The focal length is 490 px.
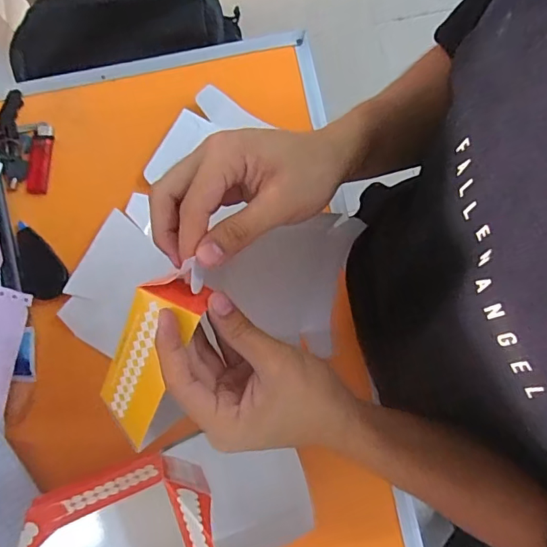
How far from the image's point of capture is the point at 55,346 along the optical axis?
0.518 meters

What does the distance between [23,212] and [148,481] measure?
1.121 ft

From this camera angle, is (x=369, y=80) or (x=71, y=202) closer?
(x=71, y=202)

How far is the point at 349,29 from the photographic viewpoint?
7.461 feet

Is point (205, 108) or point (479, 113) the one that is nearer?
point (479, 113)

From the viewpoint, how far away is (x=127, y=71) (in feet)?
1.938

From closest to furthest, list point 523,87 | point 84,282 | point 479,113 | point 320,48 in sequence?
point 523,87 → point 479,113 → point 84,282 → point 320,48

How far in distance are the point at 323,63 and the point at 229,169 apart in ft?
7.441

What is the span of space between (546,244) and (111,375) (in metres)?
0.259

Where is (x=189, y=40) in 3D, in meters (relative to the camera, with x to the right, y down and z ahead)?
(-0.116, -0.322, 0.679)

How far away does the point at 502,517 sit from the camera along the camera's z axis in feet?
1.060

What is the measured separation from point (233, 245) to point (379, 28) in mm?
2345

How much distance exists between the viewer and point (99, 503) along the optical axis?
36.8cm

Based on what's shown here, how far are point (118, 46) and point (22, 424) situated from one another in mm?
488

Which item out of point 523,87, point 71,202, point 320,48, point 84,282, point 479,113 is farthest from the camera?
point 320,48

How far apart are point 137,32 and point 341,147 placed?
0.469m

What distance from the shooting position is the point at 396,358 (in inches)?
19.36

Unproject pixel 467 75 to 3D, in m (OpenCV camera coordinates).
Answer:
(0.114, -0.116, 0.287)

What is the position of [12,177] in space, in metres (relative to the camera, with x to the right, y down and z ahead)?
(-0.300, -0.110, 0.562)

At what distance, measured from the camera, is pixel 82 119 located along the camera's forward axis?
58.4cm

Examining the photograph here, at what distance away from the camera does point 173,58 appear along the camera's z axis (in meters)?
0.592

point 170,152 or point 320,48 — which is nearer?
point 170,152

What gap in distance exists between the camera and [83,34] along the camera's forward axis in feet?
2.054
